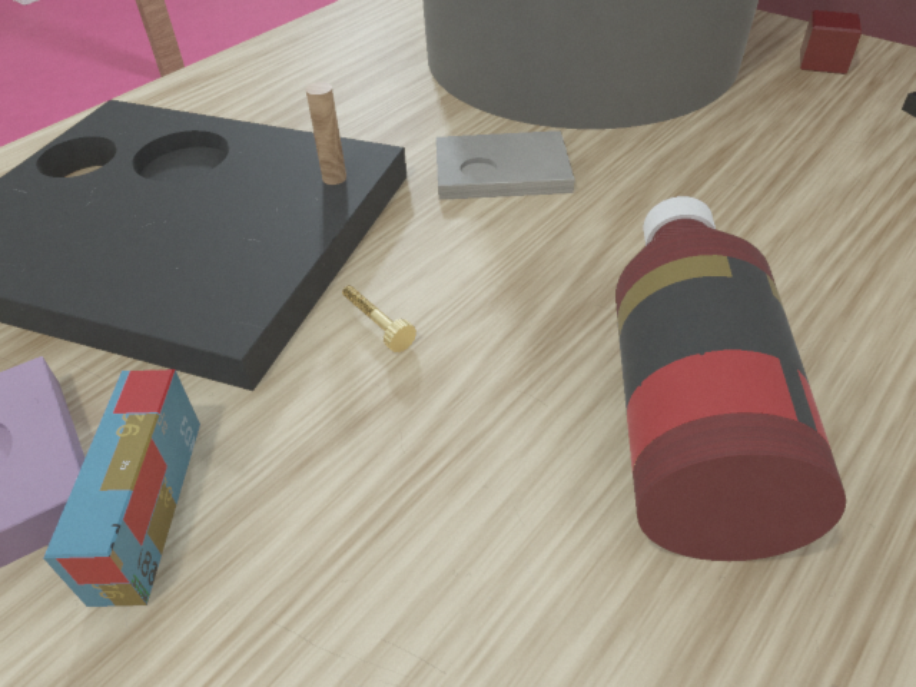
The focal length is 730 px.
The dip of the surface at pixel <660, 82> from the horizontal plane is 89°.
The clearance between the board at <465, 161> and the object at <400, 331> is 0.09 metres.
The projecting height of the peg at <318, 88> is 0.05 metres.
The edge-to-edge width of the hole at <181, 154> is 0.05 metres.
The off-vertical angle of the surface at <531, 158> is 90°.
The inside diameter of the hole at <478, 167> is 0.02 metres.
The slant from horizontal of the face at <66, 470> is 0°.
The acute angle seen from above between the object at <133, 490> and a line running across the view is 89°.
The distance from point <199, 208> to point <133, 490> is 0.18 metres.
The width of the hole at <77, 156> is 0.04 metres.
